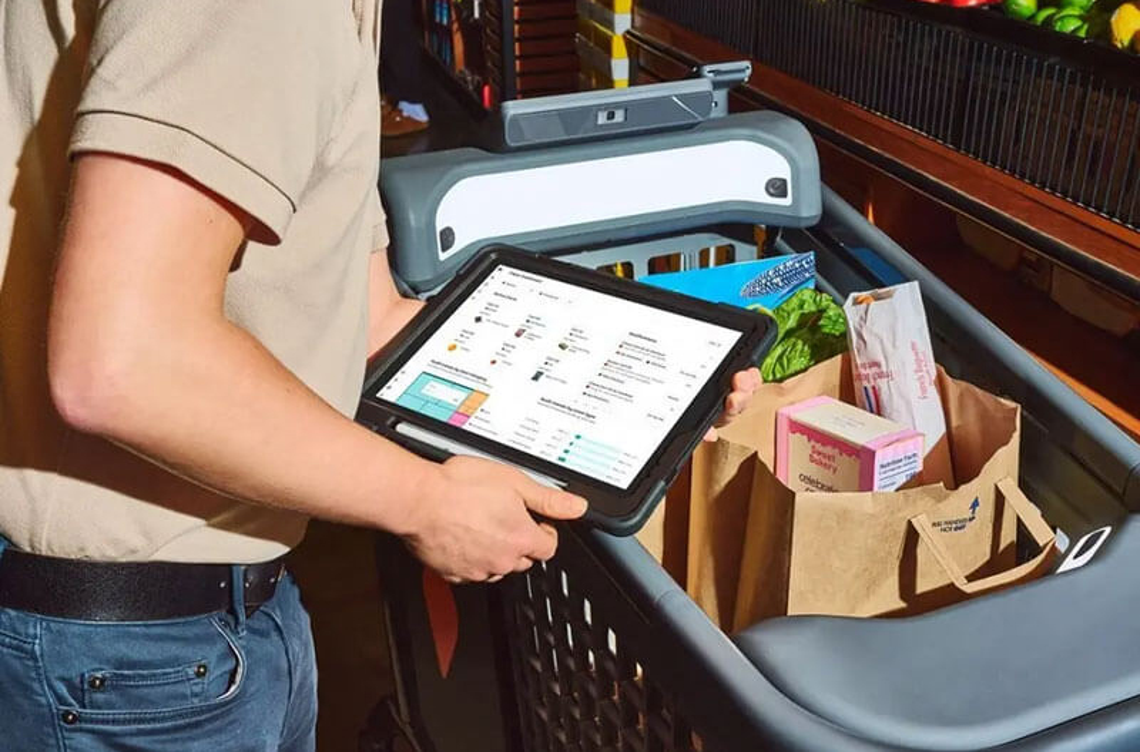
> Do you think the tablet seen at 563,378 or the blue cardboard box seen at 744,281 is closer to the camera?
the tablet
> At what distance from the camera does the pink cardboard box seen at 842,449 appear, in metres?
about 1.687 m
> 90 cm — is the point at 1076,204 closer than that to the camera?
no
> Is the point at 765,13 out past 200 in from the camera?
no
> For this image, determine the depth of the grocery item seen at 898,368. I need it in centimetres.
about 175.0 cm
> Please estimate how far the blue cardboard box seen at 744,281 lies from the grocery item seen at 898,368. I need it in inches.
about 10.4 in
